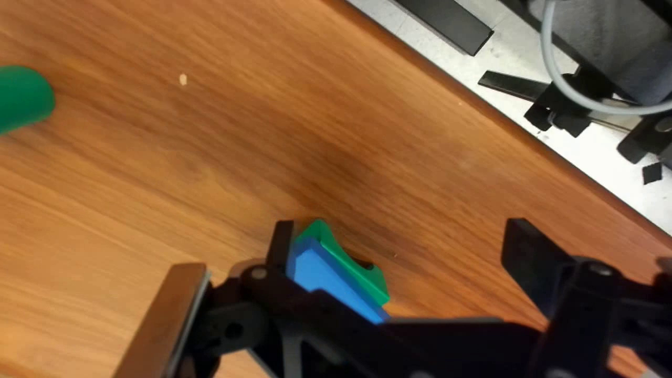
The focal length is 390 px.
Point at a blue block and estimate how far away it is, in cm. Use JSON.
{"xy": [319, 272], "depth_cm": 20.2}
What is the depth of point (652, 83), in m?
0.217
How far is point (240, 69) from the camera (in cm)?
20.2
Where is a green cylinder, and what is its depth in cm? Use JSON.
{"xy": [23, 100], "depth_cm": 18.5}
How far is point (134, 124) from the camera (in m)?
0.211
